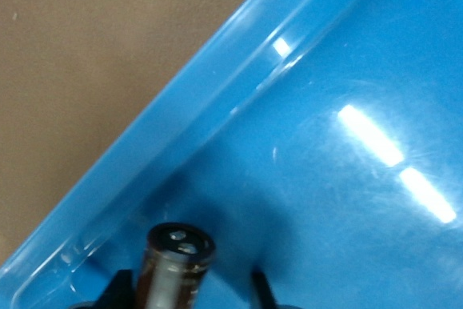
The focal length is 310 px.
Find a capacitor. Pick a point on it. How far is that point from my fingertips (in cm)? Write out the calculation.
Where the fingertips would meet: at (190, 296), depth ≈ 16.4 cm
Capacitor: at (179, 251), depth ≈ 11.9 cm
Ahead = object depth - fingertip depth = 11.9 - 16.4 = -4.5 cm
Right of the fingertips ≈ -0.1 cm
Down from the fingertips ≈ -3.4 cm
Straight-line distance = sqrt(ahead^2 + right^2 + down^2) = sqrt((-4.5)^2 + (-0.1)^2 + (-3.4)^2) = 5.6 cm
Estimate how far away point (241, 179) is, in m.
0.13
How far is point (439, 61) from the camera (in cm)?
11.1
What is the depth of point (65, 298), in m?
0.15
